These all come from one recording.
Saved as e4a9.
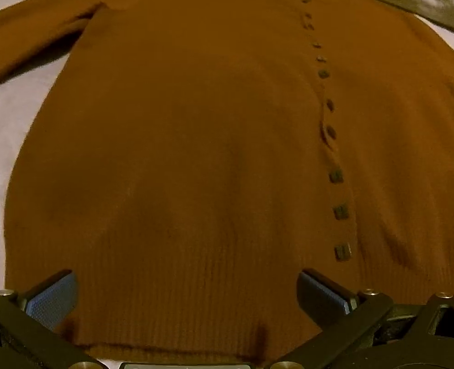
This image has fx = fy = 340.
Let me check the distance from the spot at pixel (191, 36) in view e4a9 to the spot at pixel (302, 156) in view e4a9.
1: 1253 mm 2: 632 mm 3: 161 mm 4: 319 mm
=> 3
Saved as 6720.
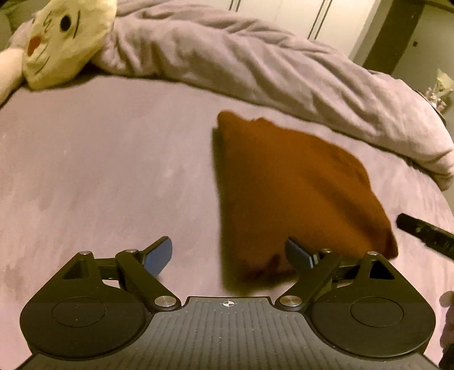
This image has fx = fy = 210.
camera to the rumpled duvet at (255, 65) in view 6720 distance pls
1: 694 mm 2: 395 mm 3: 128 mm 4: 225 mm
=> 2
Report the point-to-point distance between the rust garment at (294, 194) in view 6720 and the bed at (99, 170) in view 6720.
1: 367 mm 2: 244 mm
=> 2
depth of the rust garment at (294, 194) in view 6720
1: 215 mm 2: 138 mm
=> 1
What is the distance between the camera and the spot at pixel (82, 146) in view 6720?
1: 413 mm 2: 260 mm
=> 2
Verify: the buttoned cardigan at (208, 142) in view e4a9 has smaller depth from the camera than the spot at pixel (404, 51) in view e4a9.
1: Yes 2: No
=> 1
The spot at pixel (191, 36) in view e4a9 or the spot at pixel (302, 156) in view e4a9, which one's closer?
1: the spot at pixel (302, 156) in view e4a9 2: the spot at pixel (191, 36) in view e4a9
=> 1
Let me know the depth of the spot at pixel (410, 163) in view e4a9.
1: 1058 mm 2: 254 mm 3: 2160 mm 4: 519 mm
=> 2
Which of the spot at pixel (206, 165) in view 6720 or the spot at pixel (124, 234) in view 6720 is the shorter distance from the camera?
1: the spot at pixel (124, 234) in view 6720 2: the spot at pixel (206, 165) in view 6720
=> 1
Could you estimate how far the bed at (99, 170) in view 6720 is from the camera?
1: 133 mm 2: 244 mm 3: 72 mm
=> 2
